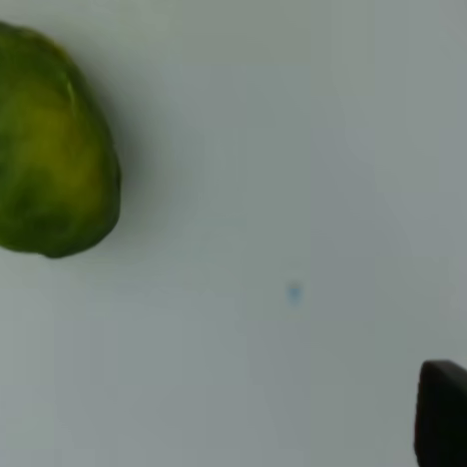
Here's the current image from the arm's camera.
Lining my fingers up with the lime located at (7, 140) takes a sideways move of 5.4 cm left.
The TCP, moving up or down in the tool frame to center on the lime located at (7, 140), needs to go 3.5 cm up.
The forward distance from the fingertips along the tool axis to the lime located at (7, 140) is 7.5 cm.
